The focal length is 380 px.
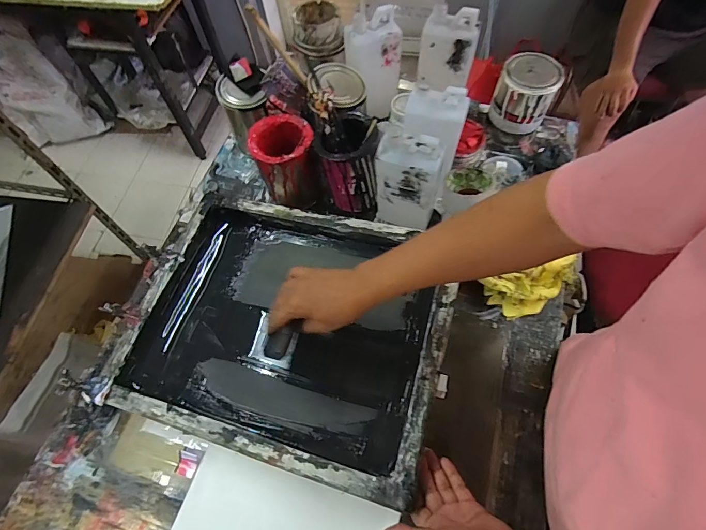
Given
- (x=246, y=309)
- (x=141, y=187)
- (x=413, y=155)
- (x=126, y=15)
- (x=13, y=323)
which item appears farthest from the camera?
(x=141, y=187)

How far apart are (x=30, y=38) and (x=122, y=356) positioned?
205.7 centimetres

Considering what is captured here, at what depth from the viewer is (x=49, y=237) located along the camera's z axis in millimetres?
1185

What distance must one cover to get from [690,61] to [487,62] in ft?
2.40

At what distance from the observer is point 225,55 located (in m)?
2.04

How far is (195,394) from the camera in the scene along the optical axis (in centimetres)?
59.5

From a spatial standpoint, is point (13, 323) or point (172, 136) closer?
point (13, 323)

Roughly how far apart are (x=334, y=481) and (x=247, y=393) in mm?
191

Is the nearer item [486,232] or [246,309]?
[486,232]

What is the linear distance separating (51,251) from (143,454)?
0.88 meters

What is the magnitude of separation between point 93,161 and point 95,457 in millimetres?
1940

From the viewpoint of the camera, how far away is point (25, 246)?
117.2 centimetres

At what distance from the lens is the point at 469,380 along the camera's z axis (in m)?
0.82

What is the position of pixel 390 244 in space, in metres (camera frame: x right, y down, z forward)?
(0.066, -0.036, 0.652)

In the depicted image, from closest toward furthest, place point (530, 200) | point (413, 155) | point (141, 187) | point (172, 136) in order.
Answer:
1. point (530, 200)
2. point (413, 155)
3. point (141, 187)
4. point (172, 136)

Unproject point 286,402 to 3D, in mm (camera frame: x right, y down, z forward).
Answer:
(-100, 207, 570)

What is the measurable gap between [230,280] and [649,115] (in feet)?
7.29

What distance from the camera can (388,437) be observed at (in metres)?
0.58

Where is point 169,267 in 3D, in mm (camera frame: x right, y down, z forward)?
(-326, 5, 673)

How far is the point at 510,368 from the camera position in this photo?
2.027 feet

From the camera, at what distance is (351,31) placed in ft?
2.20

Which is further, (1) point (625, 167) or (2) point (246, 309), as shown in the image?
(2) point (246, 309)

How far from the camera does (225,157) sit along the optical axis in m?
0.84
